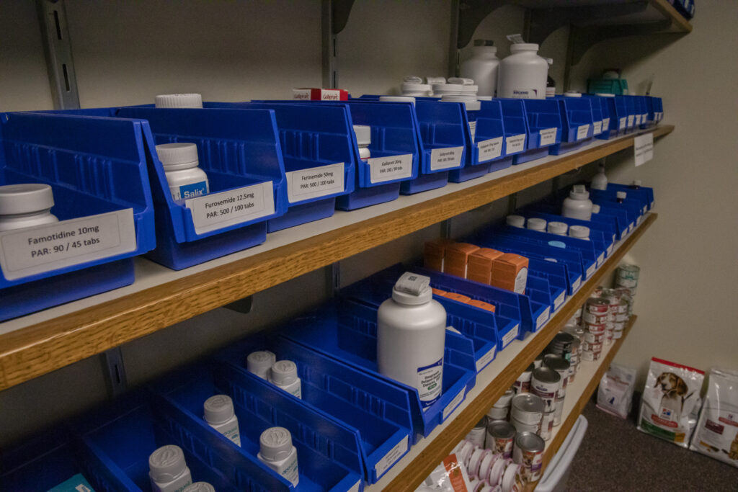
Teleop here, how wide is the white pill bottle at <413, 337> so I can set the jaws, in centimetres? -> 9.0 cm.
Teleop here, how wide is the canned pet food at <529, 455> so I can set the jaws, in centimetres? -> 6.3 cm.
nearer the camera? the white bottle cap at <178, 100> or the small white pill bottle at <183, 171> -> The small white pill bottle.
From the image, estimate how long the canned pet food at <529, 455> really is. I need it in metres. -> 0.102 m.
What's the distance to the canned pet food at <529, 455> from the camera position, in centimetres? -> 123.7 cm.
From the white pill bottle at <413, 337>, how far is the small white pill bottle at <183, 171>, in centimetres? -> 38.1 cm.
